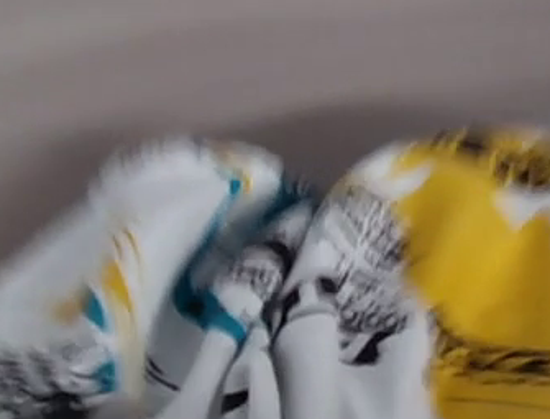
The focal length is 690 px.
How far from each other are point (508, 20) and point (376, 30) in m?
0.10

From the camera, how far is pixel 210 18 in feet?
0.96

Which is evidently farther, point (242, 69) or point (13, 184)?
point (242, 69)

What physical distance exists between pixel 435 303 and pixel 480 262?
1.8 centimetres

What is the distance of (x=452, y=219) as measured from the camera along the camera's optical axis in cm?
17.7

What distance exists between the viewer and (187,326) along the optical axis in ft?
0.54

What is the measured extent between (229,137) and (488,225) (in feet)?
0.40

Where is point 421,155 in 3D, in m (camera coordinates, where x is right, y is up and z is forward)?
(0.041, 0.016, 0.192)

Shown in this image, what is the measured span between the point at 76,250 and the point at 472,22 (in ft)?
0.87

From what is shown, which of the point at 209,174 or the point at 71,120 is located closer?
the point at 209,174

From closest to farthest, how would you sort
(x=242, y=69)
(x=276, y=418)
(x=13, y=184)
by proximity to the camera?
(x=276, y=418)
(x=13, y=184)
(x=242, y=69)

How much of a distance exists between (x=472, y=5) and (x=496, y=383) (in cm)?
26.7

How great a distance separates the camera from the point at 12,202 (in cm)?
22.9

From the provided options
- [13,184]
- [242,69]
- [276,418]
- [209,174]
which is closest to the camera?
[276,418]

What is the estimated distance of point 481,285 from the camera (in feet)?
0.55

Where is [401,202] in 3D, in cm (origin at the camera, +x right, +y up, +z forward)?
(3.3, 0.2, 18.2)

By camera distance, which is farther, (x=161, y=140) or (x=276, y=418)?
(x=161, y=140)

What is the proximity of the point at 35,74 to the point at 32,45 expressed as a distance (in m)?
0.01

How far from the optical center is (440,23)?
0.34 m

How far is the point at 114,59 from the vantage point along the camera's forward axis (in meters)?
0.27

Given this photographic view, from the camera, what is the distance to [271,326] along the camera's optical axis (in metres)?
0.16

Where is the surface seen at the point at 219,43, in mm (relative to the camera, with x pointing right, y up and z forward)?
(-24, 71, 289)

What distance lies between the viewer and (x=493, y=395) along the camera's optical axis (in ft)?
0.49
